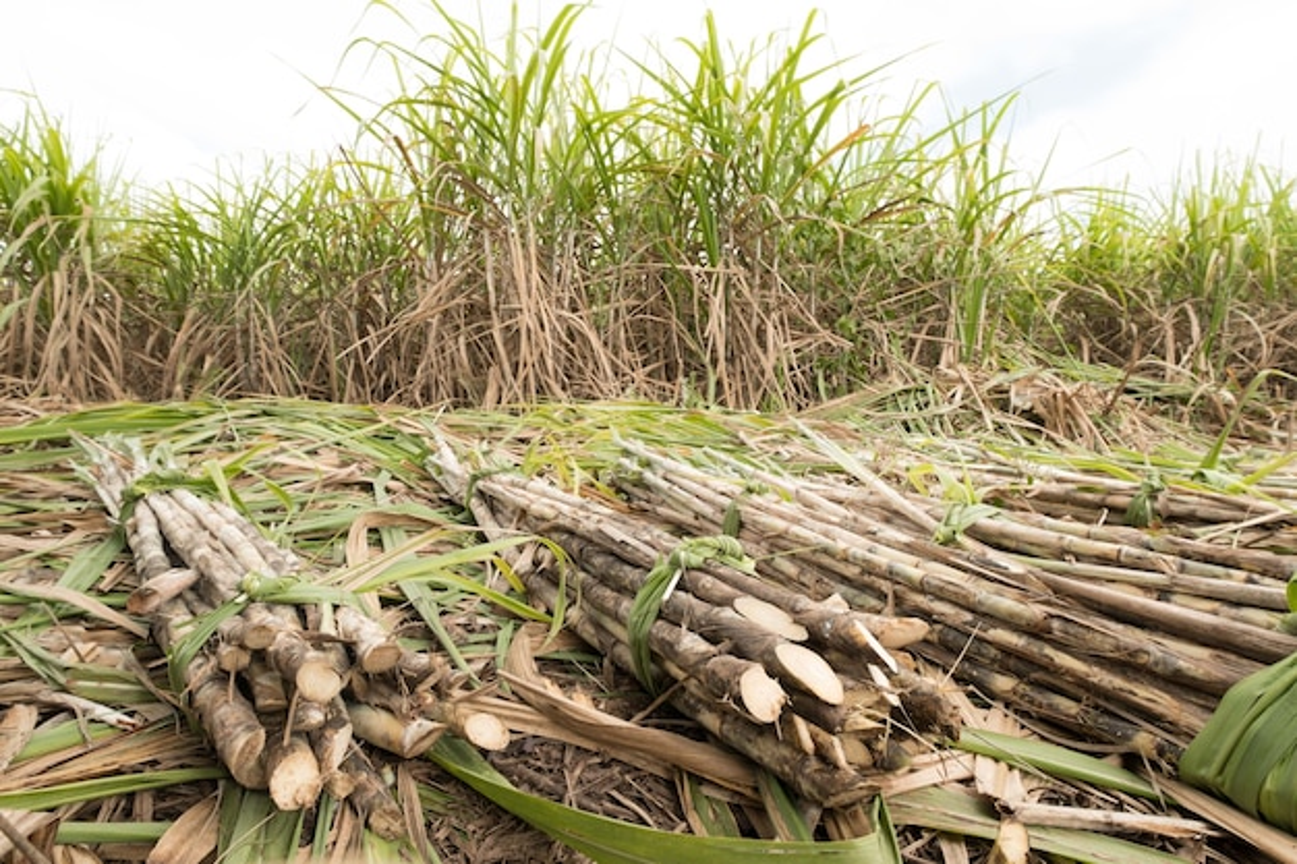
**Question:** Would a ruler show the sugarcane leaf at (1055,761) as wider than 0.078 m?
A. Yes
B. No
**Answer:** B. No

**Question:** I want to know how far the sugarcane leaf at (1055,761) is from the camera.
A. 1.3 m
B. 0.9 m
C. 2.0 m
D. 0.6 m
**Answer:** A. 1.3 m

